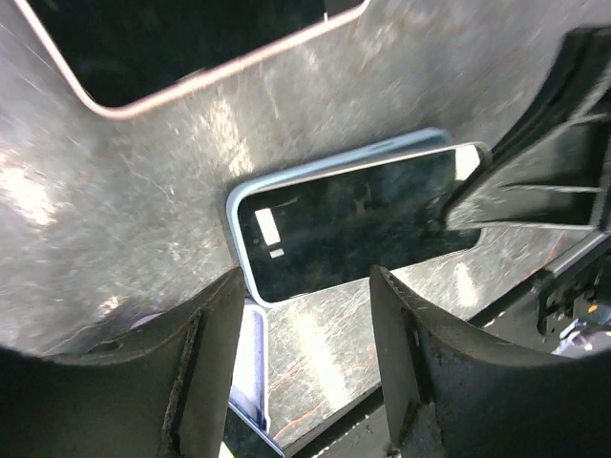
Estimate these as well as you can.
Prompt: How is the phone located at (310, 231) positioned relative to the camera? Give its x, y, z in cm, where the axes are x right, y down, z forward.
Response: (0.0, 0.0, 21.5)

